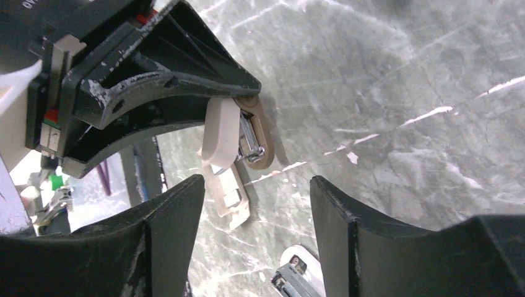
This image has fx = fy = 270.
1. Are the gripper fingertips closer than 3 cm to the stapler at (221, 133)?
No
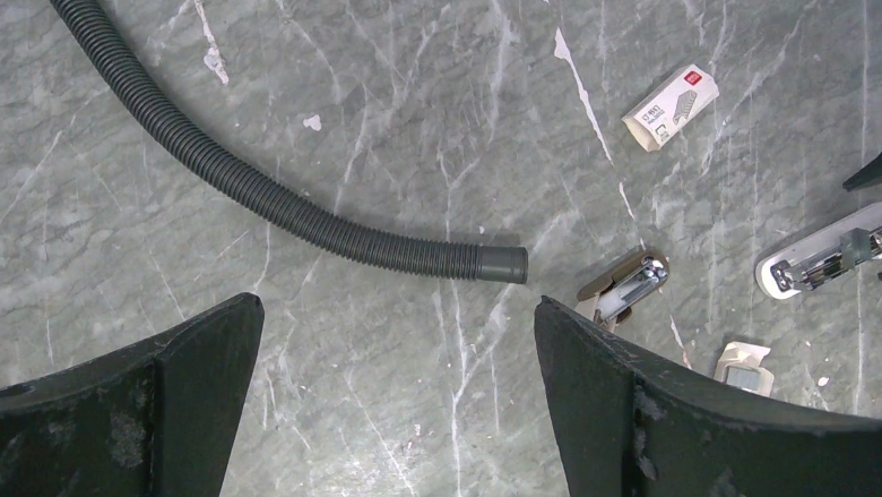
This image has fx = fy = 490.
2. Are the gripper fingertips closer than 10 cm to the black corrugated hose at (277, 198)?
No
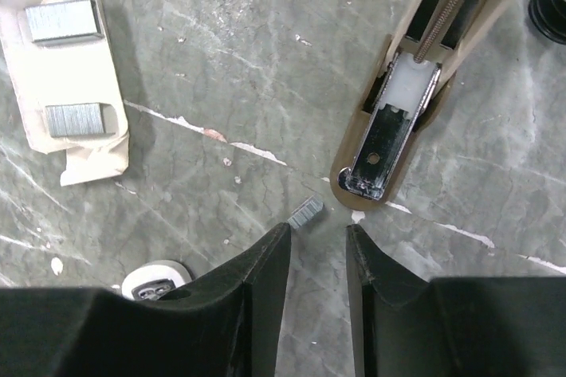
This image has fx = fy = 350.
3. Are the gripper fingertips closer than 3 cm to the stapler at (391, 128)?
No
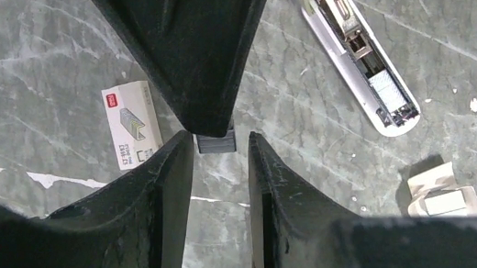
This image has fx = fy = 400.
4. Are the gripper fingertips closer than 0.8 cm to the staples at (216, 142)?
No
